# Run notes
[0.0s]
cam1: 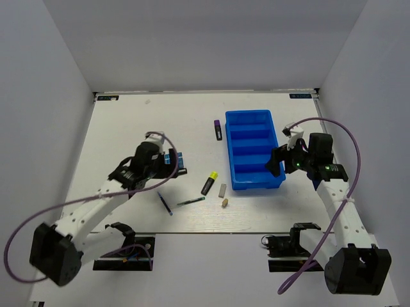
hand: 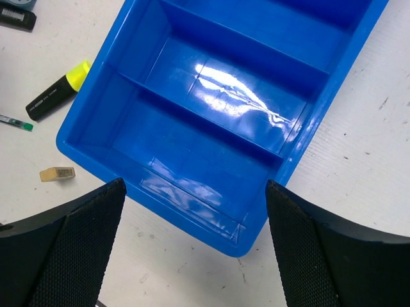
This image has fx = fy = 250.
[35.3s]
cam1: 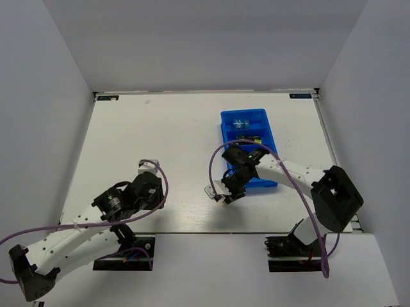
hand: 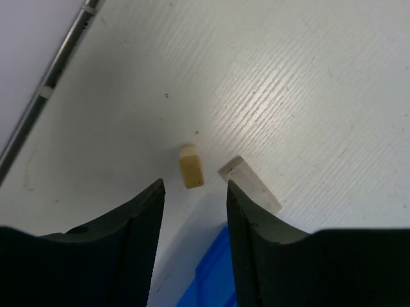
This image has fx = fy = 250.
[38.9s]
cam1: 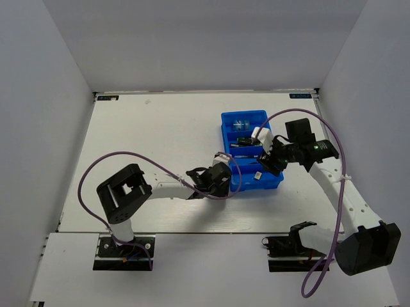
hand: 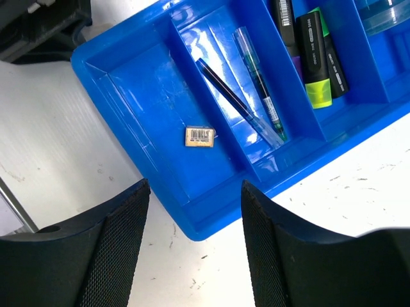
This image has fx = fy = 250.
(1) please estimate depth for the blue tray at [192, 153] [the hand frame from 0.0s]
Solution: I'd say 29.0cm.
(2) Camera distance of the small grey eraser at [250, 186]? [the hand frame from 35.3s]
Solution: I'd estimate 19.3cm.
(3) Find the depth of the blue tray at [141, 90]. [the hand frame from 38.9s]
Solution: Roughly 28.5cm.
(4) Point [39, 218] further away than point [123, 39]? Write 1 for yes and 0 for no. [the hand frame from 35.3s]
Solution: 1
